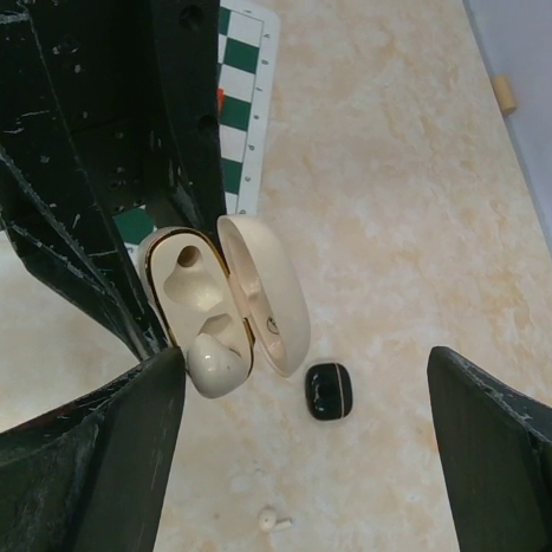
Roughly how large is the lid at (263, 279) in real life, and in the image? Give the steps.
Physical size ~ 4.9 cm
Endpoints: (242, 216), (294, 372)
Size in pixels = sqrt((294 - 242)**2 + (372 - 216)**2) = 164 px
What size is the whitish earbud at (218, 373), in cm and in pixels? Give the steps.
Physical size ~ 1.8 cm
Endpoints: (188, 352), (237, 386)
Size in pixels = sqrt((237 - 188)**2 + (386 - 352)**2) = 60 px
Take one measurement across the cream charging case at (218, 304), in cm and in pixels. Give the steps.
Physical size ~ 4.2 cm
Endpoints: (162, 323), (297, 278)
Size in pixels = sqrt((297 - 162)**2 + (323 - 278)**2) = 142 px
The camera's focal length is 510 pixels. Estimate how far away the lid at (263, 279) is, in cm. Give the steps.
Distance = focal length * physical size / size in pixels = 510 * 4.9 / 164 = 15.2 cm
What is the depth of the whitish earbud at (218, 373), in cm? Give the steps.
Distance = focal length * physical size / size in pixels = 510 * 1.8 / 60 = 15.3 cm
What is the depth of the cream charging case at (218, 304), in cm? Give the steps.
Distance = focal length * physical size / size in pixels = 510 * 4.2 / 142 = 15.1 cm
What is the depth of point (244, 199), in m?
0.517
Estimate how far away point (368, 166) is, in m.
0.589
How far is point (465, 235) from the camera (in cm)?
61.7
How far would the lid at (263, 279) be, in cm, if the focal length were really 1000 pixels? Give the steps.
Distance = focal length * physical size / size in pixels = 1000 * 4.9 / 164 = 29.9 cm
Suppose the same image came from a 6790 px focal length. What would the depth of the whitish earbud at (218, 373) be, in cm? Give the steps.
Distance = focal length * physical size / size in pixels = 6790 * 1.8 / 60 = 203.7 cm
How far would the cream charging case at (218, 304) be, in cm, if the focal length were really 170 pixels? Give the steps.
Distance = focal length * physical size / size in pixels = 170 * 4.2 / 142 = 5.0 cm
